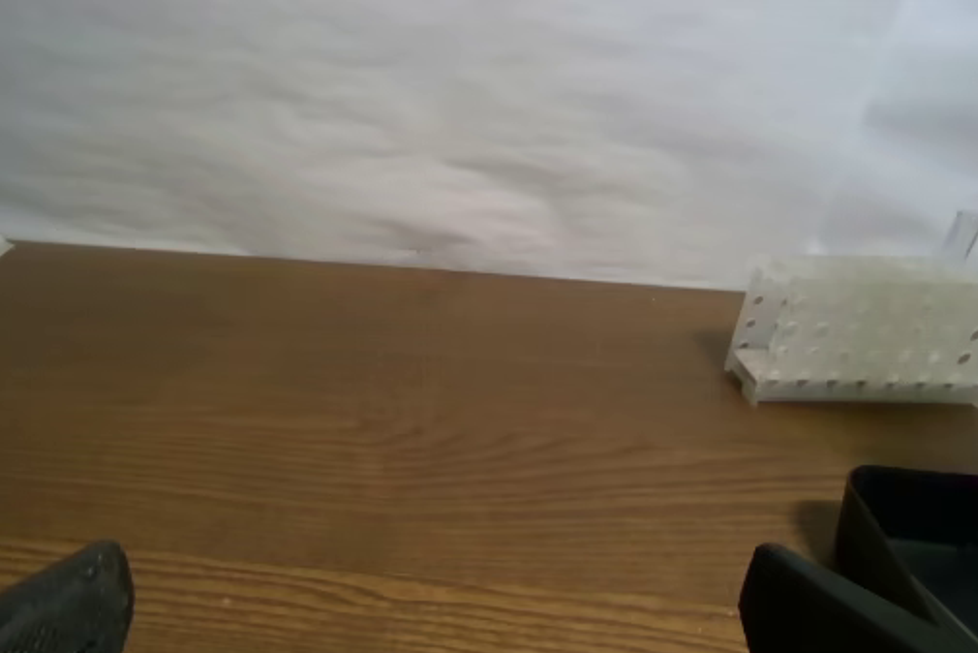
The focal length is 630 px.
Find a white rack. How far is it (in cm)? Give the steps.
Position in the image: (874, 334)
Edges: (890, 400), (893, 259)
Apparent span = √((893 - 890)² + (400 - 259)²) = 141 px
True span ≈ 10.0 cm
Distance = focal length · true span / apparent span = 630 · 10.0 / 141 = 44.7 cm
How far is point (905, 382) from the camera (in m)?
0.439
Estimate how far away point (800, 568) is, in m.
0.085
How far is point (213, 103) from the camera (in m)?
0.589
